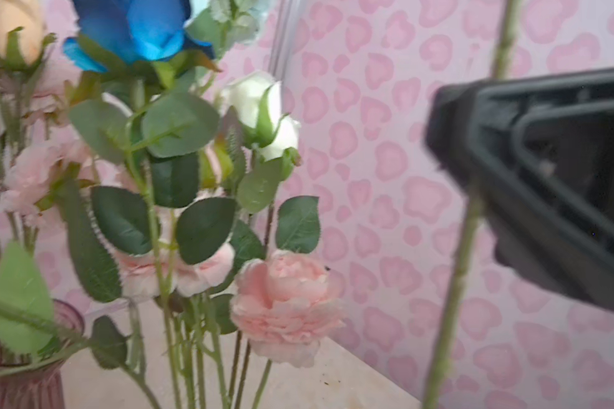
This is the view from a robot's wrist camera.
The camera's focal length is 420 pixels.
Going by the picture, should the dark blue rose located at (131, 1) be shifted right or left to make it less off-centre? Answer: right
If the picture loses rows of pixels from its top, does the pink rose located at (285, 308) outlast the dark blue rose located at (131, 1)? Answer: yes
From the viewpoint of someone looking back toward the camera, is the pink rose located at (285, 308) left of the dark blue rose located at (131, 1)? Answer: yes
